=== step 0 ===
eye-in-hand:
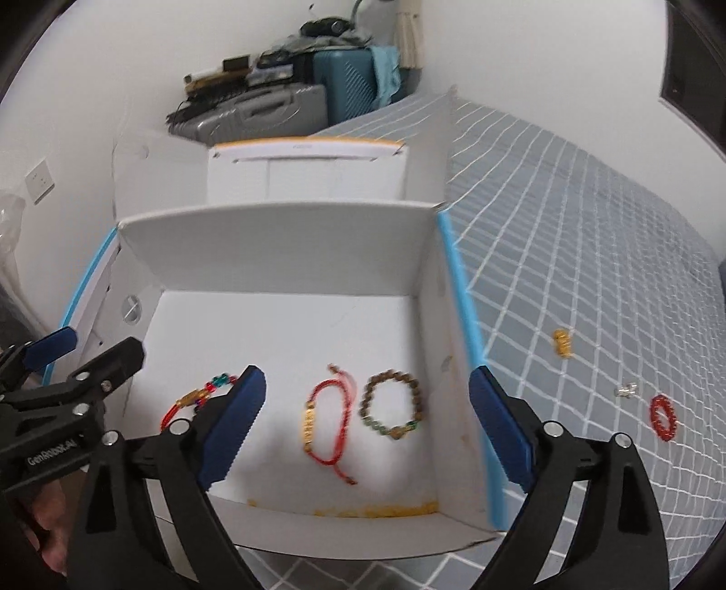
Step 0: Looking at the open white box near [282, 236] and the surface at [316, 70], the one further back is the surface at [316, 70].
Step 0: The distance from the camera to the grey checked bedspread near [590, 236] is 45.5 cm.
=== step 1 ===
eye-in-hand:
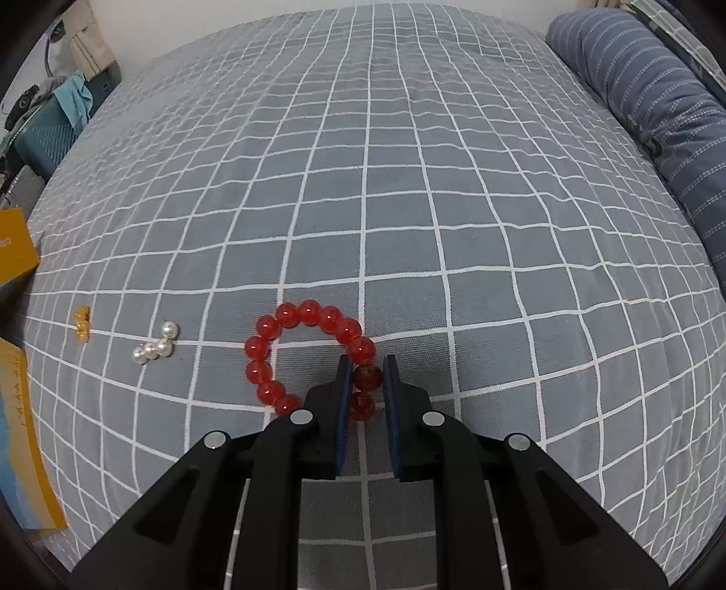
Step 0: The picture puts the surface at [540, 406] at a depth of 23.0 cm.
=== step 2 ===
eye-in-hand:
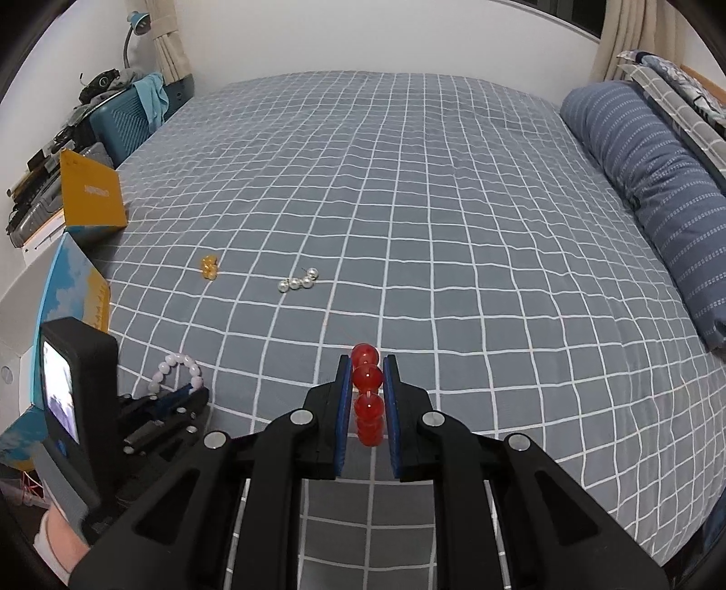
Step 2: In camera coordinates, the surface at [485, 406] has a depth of 20.6 cm.
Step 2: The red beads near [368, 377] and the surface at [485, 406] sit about 14.3 cm from each other.
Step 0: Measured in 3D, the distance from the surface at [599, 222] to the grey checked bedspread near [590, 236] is 11.4 cm.
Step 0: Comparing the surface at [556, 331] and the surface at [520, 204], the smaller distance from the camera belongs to the surface at [556, 331].
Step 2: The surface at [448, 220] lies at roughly 35.8 cm from the camera.
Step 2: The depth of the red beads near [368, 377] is 11.8 cm.
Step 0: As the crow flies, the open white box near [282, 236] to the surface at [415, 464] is 23.0 cm.
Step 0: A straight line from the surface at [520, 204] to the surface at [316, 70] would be 74.1 cm long.
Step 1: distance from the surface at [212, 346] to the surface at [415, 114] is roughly 30.6 cm
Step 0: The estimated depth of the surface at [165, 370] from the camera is 23.6 cm.
